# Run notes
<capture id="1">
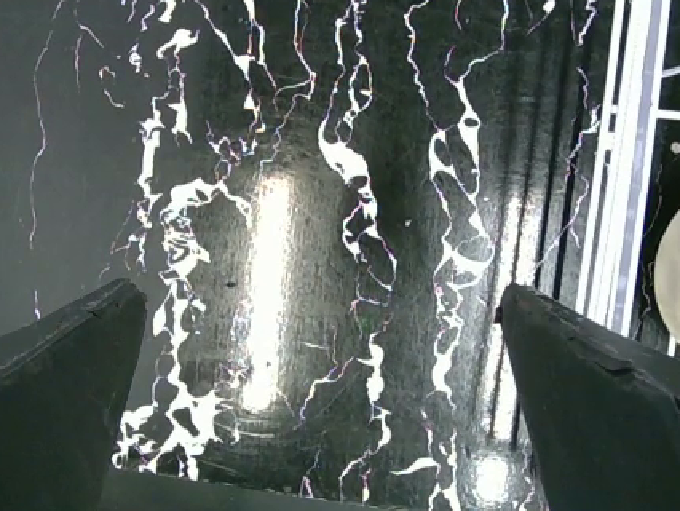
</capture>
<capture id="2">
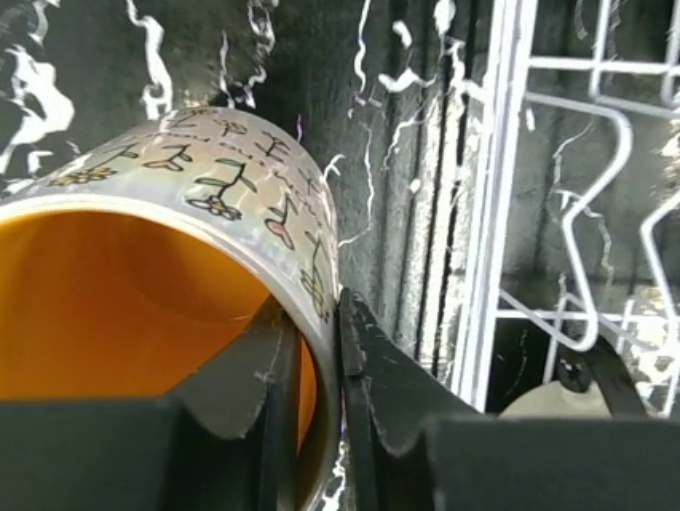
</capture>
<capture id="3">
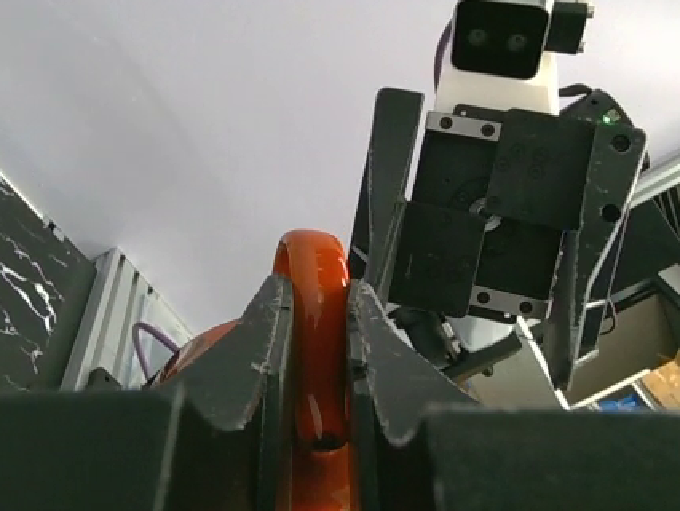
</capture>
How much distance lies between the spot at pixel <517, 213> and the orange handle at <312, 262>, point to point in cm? 17.3
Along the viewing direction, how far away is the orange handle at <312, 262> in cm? 14.0
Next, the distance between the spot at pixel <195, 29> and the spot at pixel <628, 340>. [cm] 425.2
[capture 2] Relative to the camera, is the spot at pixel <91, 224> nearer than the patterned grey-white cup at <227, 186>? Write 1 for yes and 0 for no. 0
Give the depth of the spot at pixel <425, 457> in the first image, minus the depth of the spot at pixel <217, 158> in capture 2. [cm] 18.7
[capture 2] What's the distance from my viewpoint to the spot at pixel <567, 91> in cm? 27.3
